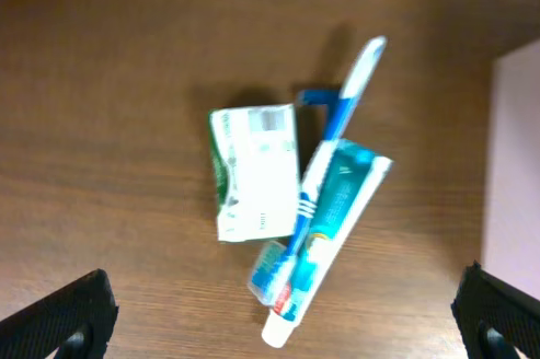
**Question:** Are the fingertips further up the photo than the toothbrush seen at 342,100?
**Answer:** No.

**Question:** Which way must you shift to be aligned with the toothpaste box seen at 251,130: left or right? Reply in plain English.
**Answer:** The side of the gripper that the toothpaste box seen at 251,130 is on is the left.

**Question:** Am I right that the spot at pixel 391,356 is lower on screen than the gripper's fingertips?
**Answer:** Yes.

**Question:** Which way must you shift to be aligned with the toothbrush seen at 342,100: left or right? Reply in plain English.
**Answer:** The side of the gripper that the toothbrush seen at 342,100 is on is the right.

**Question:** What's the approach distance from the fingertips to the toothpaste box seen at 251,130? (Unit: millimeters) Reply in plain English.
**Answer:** The approach-axis offset between the TCP and the toothpaste box seen at 251,130 is 140 mm.

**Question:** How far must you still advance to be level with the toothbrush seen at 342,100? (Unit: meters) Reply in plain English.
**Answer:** The forward distance from the fingertips along the approach axis to the toothbrush seen at 342,100 is 0.161 m.

